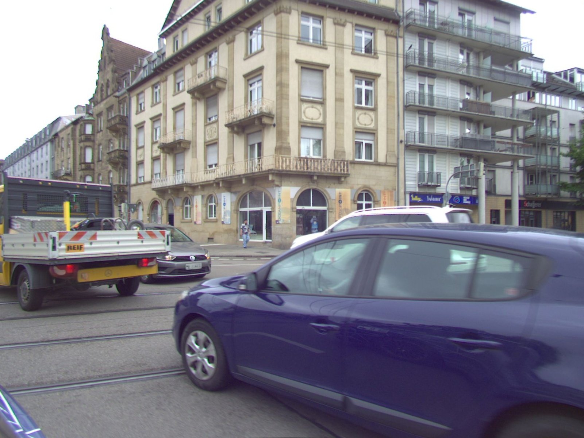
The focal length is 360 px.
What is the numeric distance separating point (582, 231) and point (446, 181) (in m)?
27.2

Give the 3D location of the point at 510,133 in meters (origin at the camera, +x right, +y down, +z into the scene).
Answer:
(21.28, -8.06, 35.37)

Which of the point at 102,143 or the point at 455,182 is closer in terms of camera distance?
the point at 455,182

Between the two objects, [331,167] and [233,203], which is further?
[233,203]

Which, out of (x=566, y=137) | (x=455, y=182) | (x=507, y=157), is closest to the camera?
(x=455, y=182)

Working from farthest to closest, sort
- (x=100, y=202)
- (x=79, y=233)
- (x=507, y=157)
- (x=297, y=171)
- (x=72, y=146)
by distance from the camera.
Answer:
(x=72, y=146) → (x=507, y=157) → (x=297, y=171) → (x=100, y=202) → (x=79, y=233)

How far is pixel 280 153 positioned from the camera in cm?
2219

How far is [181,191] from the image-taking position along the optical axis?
1212 inches

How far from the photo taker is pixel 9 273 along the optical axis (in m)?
6.80

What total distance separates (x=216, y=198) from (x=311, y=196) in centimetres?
781

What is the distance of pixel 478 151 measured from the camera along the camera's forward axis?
90.7ft

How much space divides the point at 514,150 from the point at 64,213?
3301 cm

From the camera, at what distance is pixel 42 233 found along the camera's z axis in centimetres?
648

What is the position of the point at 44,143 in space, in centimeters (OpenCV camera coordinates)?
(-4366, -1293, 6424)

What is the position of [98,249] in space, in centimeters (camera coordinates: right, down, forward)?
(-312, 48, 588)

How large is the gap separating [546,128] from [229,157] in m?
30.7

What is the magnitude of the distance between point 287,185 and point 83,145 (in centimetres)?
3611

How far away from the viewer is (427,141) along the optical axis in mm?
26207

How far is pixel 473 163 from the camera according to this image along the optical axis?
2888 cm

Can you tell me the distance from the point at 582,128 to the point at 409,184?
20656 millimetres

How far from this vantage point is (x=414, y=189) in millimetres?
26169

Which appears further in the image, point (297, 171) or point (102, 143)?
point (102, 143)

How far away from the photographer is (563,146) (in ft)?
125
